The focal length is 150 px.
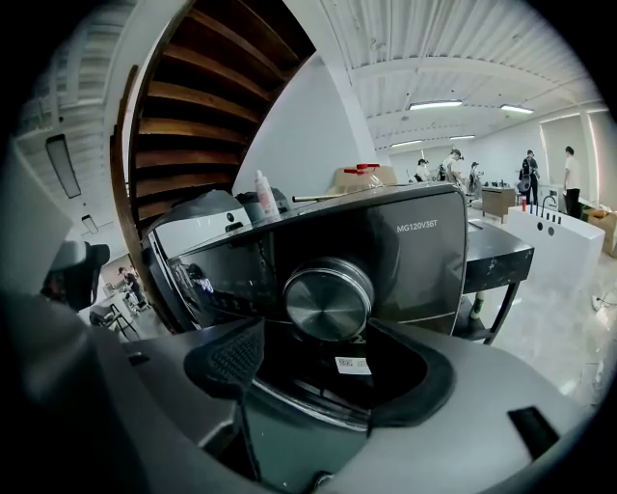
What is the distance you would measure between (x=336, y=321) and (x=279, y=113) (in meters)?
1.939

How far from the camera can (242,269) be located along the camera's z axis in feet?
0.448

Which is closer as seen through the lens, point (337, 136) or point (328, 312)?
point (328, 312)

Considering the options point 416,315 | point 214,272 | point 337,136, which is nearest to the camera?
point 416,315

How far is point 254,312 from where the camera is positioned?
151mm

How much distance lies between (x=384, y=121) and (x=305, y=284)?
4752 millimetres

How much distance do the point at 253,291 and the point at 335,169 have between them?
1.556 metres

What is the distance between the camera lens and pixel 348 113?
1147mm

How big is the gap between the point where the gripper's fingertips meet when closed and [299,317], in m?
0.002

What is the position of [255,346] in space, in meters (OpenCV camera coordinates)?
(-0.032, 0.059, 0.073)

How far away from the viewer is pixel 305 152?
1.397m

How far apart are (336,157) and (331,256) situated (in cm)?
157.2

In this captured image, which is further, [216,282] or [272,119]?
[272,119]

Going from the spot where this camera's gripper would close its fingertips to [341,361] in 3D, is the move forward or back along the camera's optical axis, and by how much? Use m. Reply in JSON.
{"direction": "forward", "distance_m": 0.023}

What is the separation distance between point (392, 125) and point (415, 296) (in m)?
5.164

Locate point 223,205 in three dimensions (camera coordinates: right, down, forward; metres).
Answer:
(-0.468, -0.224, 0.702)

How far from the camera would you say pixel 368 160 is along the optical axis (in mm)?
1486

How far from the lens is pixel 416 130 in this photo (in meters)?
3.300

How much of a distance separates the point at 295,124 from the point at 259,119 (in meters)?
0.442

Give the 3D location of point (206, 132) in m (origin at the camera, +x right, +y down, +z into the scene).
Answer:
(-0.965, -1.073, 0.979)

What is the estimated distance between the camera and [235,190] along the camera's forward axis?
1.820m

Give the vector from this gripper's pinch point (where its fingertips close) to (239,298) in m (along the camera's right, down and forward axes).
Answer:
(-0.075, 0.006, 0.047)

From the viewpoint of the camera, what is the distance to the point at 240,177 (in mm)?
1714

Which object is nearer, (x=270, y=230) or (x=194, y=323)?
(x=270, y=230)

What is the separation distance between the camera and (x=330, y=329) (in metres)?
0.100

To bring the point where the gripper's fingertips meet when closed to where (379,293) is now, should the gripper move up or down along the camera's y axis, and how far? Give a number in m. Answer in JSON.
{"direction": "up", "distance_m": 0.019}

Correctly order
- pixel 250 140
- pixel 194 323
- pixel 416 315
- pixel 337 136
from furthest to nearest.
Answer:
pixel 250 140
pixel 337 136
pixel 194 323
pixel 416 315
